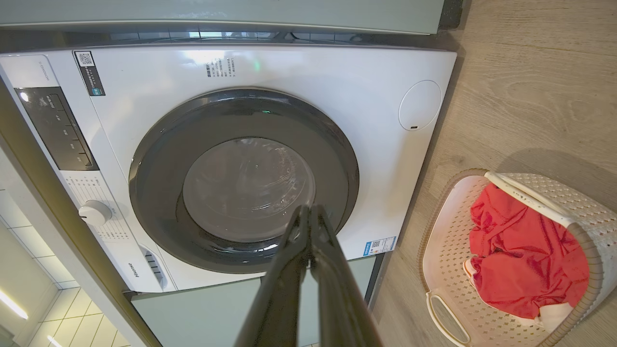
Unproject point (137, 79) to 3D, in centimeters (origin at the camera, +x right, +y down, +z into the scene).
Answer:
(-28.6, -15.9, 39.7)

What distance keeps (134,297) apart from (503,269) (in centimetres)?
88.0

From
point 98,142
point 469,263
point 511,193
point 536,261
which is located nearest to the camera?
point 511,193

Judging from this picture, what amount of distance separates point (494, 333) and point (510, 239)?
0.17 meters

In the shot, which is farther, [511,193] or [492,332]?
[492,332]

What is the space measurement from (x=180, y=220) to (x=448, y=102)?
694mm

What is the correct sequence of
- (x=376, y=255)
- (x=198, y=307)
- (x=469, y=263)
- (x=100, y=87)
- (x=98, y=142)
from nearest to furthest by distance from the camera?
(x=100, y=87) < (x=98, y=142) < (x=469, y=263) < (x=198, y=307) < (x=376, y=255)

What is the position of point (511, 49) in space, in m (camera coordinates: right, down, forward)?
(0.383, -0.229, 0.423)

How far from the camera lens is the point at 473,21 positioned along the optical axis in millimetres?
494

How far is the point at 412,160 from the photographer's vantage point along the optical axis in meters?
0.62

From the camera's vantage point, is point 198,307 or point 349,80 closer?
point 349,80

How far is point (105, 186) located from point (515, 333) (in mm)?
812

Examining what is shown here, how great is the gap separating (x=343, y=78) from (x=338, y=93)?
0.101 ft

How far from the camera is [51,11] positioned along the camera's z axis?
333 mm

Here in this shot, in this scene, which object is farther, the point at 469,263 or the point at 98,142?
the point at 469,263

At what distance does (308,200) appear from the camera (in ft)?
1.98

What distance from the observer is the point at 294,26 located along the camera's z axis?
1.392ft

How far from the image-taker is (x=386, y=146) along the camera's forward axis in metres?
0.58

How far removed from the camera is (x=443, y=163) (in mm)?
610

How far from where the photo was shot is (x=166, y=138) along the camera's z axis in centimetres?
42.5

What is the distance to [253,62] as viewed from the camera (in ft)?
1.39

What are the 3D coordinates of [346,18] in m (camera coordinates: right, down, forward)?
(0.075, -0.285, 0.435)

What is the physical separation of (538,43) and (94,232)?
3.130 ft
